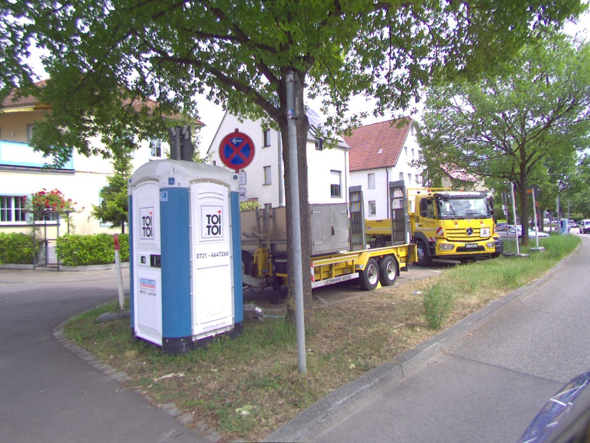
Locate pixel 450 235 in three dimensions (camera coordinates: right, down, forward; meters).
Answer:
(5.36, 0.47, 13.17)

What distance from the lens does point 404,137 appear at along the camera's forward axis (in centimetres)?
4122

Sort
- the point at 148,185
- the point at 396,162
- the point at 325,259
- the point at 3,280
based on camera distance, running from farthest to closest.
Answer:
the point at 396,162 > the point at 3,280 > the point at 325,259 > the point at 148,185

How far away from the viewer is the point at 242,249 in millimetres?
5033

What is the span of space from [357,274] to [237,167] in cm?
406

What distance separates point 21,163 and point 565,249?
73.5ft

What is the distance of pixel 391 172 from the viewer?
128ft

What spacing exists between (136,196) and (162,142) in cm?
1612

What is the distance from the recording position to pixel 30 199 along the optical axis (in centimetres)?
1366

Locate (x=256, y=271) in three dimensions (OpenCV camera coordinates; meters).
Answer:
(-0.90, 1.11, 8.40)

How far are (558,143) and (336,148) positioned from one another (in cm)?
1685

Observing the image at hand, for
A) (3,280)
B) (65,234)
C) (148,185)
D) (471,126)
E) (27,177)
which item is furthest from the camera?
(471,126)

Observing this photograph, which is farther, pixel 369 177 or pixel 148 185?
pixel 369 177

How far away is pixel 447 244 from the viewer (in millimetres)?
13173

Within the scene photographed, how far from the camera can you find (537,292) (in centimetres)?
801

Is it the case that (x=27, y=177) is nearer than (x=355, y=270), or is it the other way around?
(x=355, y=270)

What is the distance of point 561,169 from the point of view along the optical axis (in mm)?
38004

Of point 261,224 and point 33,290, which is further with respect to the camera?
point 33,290

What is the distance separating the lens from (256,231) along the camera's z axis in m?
7.63

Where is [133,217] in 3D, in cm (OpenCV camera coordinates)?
(-213, -5, 467)

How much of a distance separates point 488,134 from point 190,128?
18.2 metres

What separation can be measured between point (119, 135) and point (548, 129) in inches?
780

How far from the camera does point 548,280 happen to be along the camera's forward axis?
31.3ft
